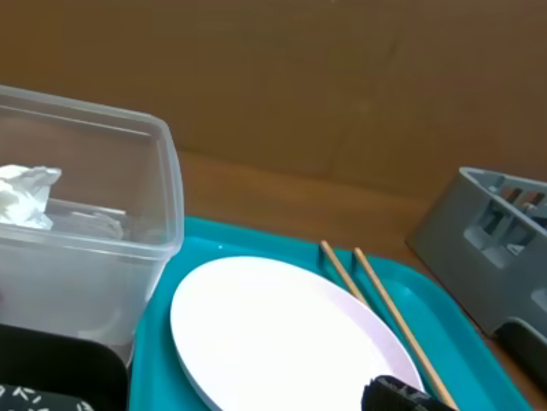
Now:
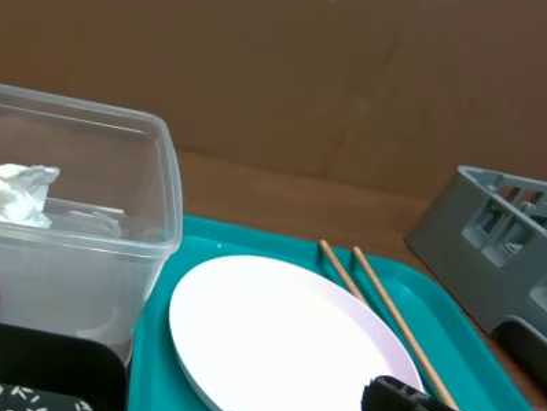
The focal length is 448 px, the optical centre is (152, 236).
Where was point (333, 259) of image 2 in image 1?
[334, 260]
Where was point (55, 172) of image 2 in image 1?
[57, 173]
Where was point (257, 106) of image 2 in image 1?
[259, 107]
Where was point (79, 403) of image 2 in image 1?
[80, 404]
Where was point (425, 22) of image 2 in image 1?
[426, 24]
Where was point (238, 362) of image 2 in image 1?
[239, 363]
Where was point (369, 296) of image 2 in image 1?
[369, 297]
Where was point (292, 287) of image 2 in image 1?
[293, 289]
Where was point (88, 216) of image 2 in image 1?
[90, 217]
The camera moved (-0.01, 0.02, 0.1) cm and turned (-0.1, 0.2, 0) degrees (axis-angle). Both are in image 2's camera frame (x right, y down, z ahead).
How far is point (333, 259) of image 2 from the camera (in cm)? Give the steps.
In image 1: (334, 260)
Lens distortion: small
With the camera's turn undone = (334, 260) rotated by (0.1, -0.2, 0) degrees = (332, 259)
Shift in x = 332 − 333 = -1 px, too small to triangulate
Depth by eye ≈ 42.7 cm
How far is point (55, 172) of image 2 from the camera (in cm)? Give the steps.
In image 1: (57, 173)
Lens distortion: small
With the camera's turn undone = (57, 173) rotated by (0.1, -0.2, 0) degrees = (55, 172)
Shift in x = 55 − 55 = 0 px, too small to triangulate
Depth by eye ≈ 34.1 cm
